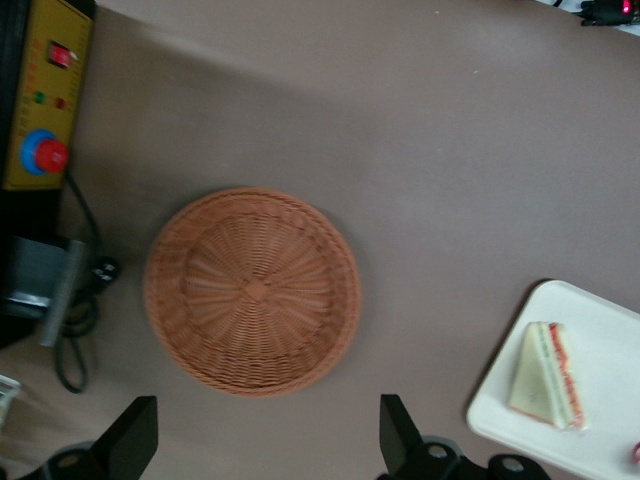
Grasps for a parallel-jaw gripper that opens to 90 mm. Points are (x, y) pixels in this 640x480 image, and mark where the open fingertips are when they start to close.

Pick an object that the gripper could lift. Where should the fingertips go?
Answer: [[531, 403], [588, 406]]

